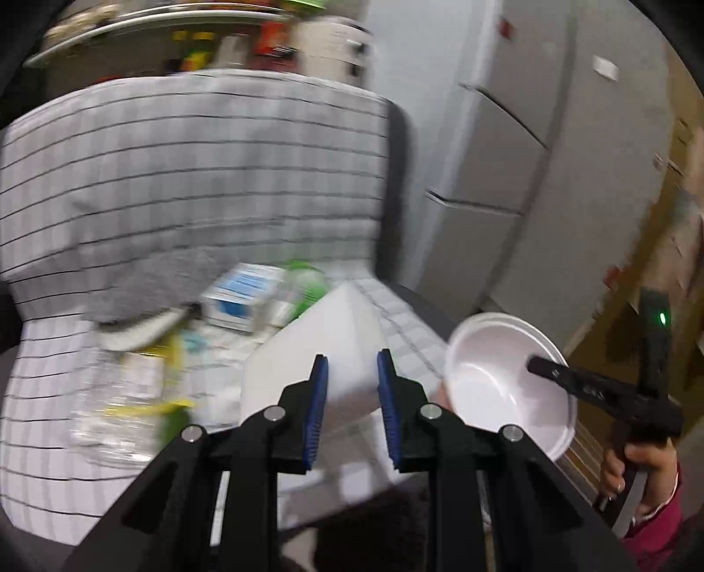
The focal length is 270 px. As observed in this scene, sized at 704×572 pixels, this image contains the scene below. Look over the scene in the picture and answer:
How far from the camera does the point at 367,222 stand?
0.46 metres

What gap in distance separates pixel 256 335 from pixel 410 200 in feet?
1.48

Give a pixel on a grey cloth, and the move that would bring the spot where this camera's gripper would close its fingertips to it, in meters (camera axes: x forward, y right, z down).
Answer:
[145, 277], offset (0.133, -0.252, -0.056)

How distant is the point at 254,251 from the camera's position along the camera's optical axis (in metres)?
0.39

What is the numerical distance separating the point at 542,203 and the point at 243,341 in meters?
0.99

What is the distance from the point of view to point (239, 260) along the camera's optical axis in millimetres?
383

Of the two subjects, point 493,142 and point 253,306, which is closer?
point 253,306

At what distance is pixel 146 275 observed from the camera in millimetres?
264

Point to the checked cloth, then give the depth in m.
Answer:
(176, 176), 0.272 m

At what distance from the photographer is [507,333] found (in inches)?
8.97

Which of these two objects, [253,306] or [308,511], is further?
[253,306]

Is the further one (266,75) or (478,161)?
(478,161)

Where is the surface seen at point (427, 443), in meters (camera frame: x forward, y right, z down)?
(0.065, 0.021, 0.041)

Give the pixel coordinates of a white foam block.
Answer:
(323, 349)

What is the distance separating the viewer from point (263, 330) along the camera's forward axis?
32.7cm

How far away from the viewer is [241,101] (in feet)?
0.93

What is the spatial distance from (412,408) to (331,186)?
390mm

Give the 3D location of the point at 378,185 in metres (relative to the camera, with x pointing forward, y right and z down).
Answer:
(0.442, 0.047, -0.190)

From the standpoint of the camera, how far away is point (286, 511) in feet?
0.53

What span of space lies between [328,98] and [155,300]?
0.39 metres

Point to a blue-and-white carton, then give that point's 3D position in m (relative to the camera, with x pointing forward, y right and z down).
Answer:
(240, 295), at (0.308, -0.133, 0.000)
